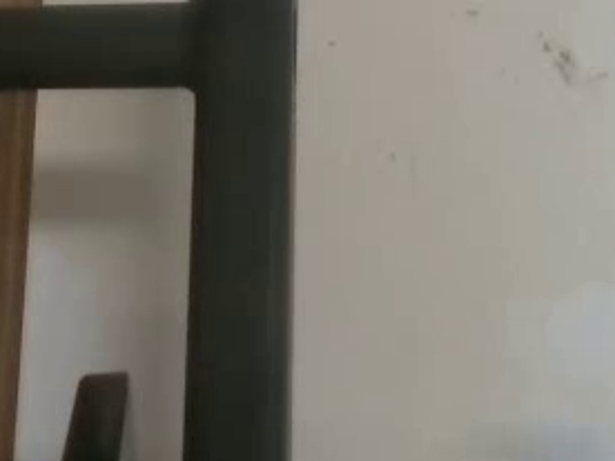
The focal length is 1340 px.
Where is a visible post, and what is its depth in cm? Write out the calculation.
Position in the image: (70, 50)
Opposite edges: (70, 5), (72, 87)
Span in the image = √((72 - 70)² + (87 - 5)²) = 82 px
Real span ≈ 1.3 cm
Distance = focal length × real span / span in the image = 1340 × 1.3 / 82 = 21.2 cm
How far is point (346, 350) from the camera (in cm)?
25.1
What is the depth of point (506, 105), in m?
0.258
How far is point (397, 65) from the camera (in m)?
0.264
